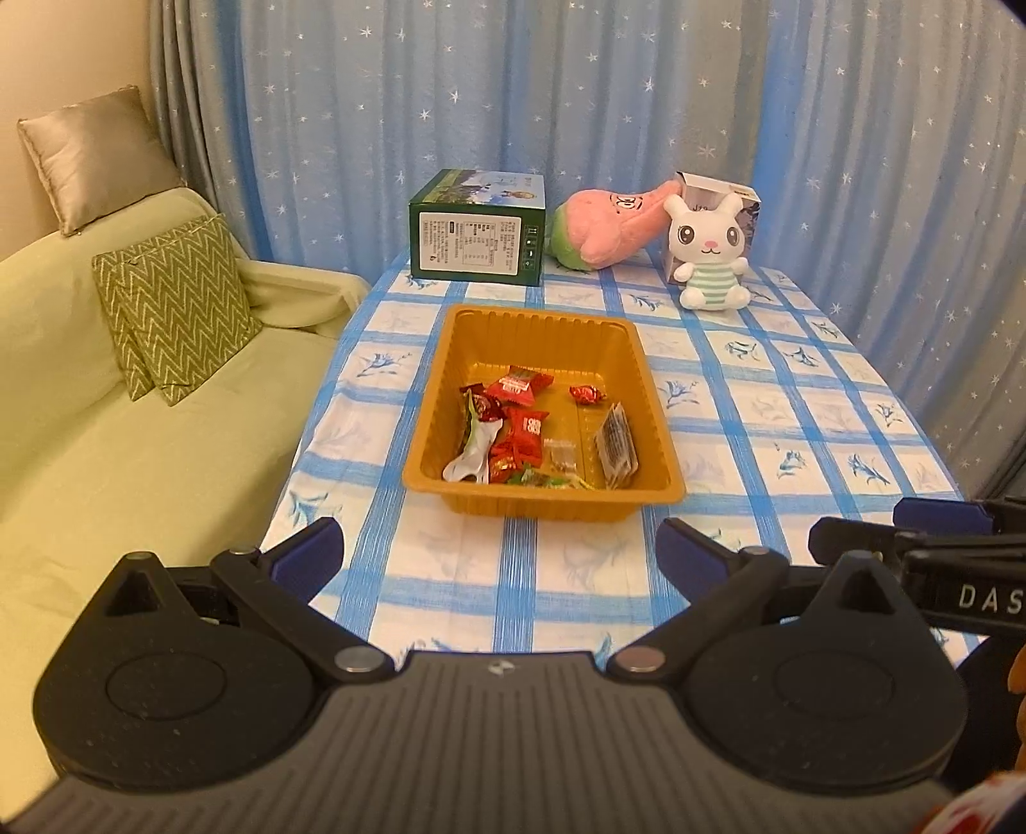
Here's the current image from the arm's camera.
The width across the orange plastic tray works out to 21.6 centimetres.
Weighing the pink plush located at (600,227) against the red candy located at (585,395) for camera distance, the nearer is the red candy.
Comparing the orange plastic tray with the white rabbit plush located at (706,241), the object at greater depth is the white rabbit plush.
